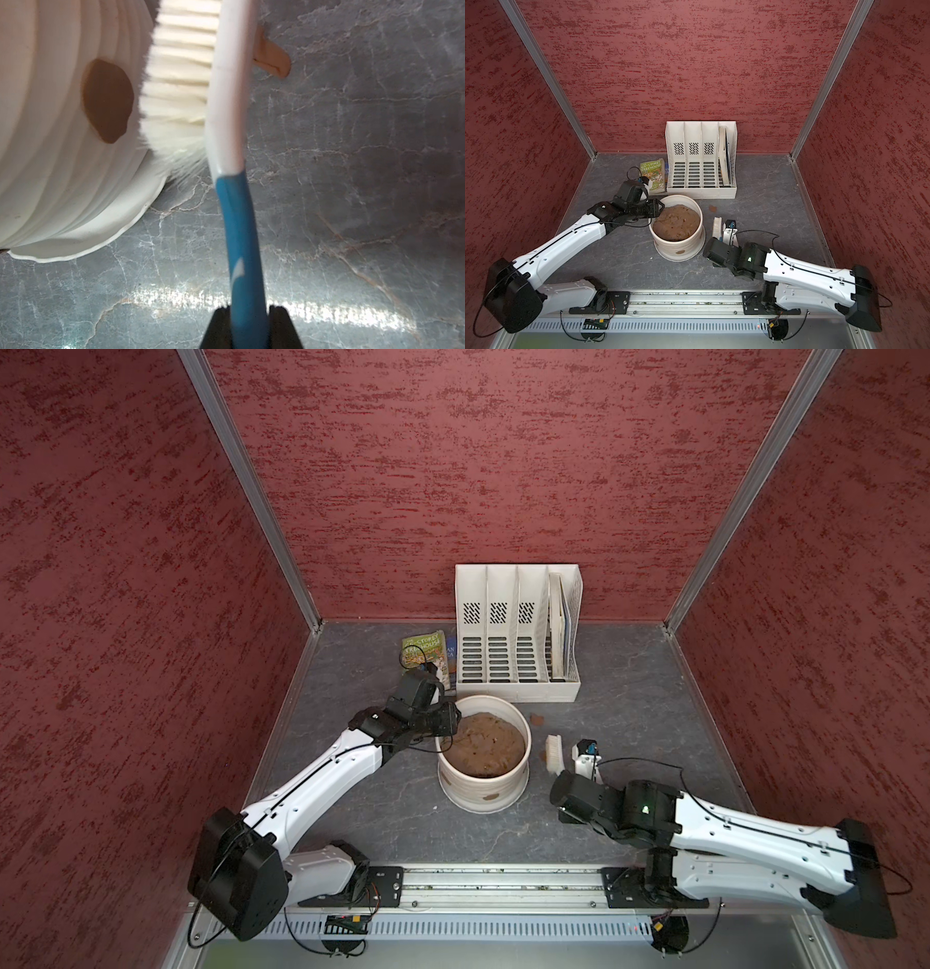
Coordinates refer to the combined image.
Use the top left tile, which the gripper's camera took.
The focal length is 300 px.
Tell me the distance from the viewpoint to the spot at pixel [278, 146]. No need to be exact.
205mm
Tell me the distance from the viewpoint to the spot at pixel [64, 266]. No need to be exact.
243mm
Tell me the distance from the viewpoint to the spot at pixel [391, 196]. No need to be exact.
186mm
Tell me the distance from the viewpoint to the spot at pixel [348, 281]. No need to be exact.
192mm
Tell me the distance from the viewpoint to the spot at pixel [434, 83]. No need to be exact.
181mm
